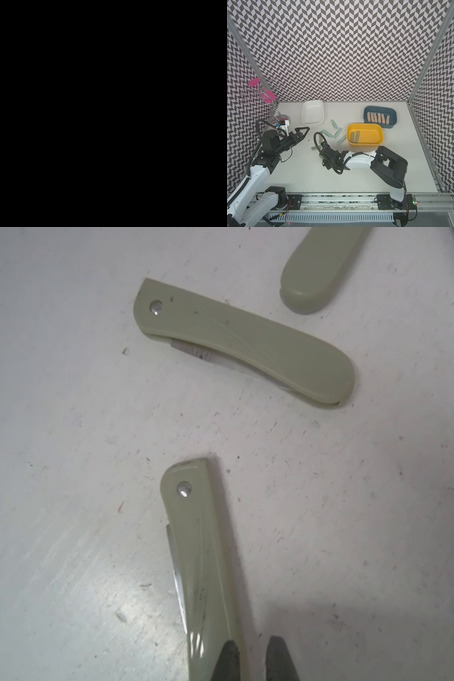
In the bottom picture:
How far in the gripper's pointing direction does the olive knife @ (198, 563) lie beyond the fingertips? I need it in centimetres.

2.2 cm

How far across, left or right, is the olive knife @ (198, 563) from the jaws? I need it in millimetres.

Left: 14 mm

